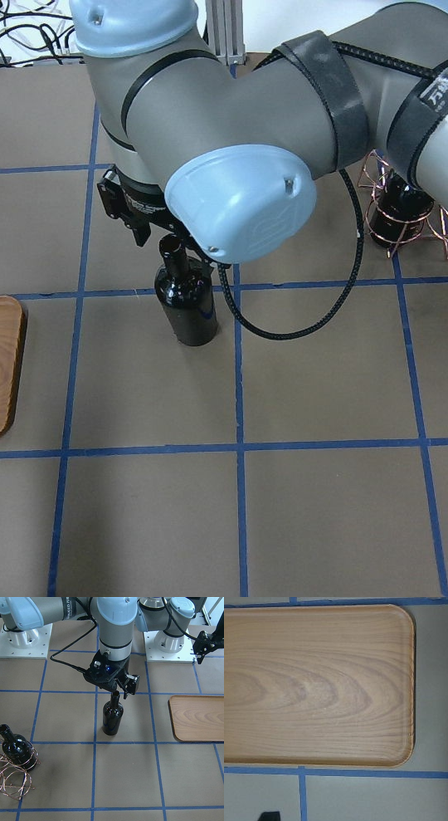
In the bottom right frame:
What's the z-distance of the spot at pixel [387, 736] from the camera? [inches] 19.6 in
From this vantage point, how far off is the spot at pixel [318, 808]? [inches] 21.4 in
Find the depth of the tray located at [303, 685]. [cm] 50.3 cm
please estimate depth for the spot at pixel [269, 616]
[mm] 490 mm
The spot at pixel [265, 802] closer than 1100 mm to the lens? yes
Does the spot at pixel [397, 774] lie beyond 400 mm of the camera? yes
